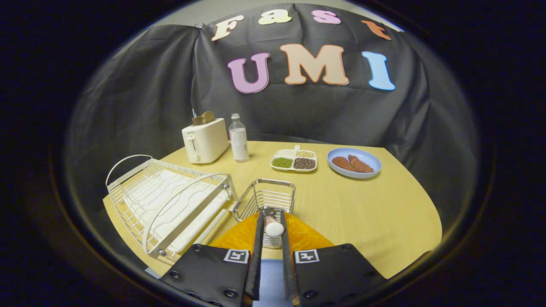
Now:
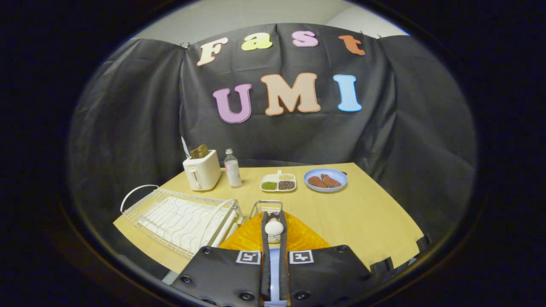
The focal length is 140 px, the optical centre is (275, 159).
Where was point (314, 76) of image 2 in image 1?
[340, 49]
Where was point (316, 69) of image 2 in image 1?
[342, 43]
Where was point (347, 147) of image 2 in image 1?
[378, 130]
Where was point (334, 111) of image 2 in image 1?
[364, 87]
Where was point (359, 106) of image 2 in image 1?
[392, 86]
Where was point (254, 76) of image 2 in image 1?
[272, 46]
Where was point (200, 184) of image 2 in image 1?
[199, 155]
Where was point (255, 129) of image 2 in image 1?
[273, 100]
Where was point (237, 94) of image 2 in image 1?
[253, 62]
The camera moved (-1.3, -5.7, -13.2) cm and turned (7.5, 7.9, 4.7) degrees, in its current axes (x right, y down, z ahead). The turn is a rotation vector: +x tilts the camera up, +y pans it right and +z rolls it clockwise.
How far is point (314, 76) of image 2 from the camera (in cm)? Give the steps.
Same point in image 1: (340, 49)
Lens distortion: too large to triangulate
Estimated depth ≈ 74.2 cm
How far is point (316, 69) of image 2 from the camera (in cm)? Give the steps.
Same point in image 1: (342, 43)
Lens distortion: too large to triangulate
Estimated depth ≈ 72.4 cm
